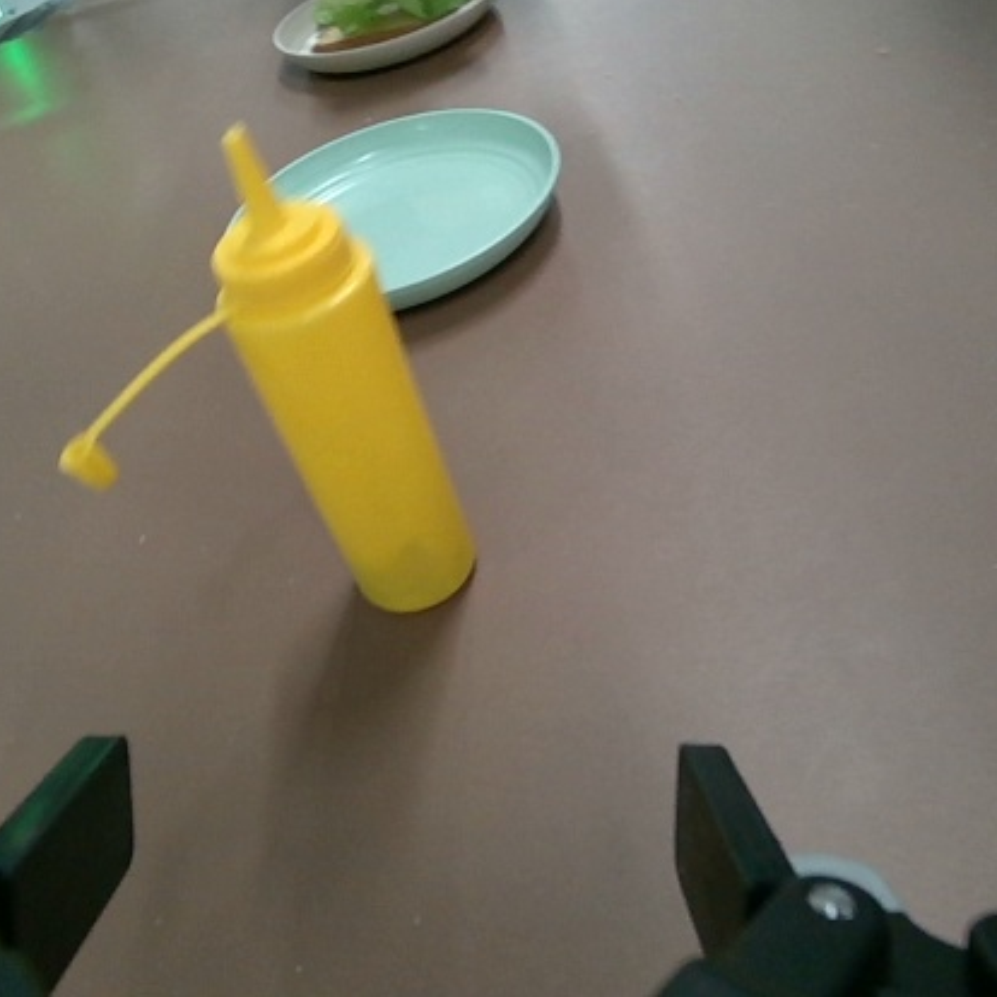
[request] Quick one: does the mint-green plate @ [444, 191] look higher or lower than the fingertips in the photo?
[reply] higher
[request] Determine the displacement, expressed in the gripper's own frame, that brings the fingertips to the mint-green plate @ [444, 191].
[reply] left by 0.1 inches, up by 5.9 inches and forward by 16.2 inches
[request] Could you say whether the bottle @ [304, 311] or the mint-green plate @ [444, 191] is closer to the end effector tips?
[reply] the bottle
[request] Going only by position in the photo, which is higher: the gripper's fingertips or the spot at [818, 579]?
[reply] the spot at [818, 579]
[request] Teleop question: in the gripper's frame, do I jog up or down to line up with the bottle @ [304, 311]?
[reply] up
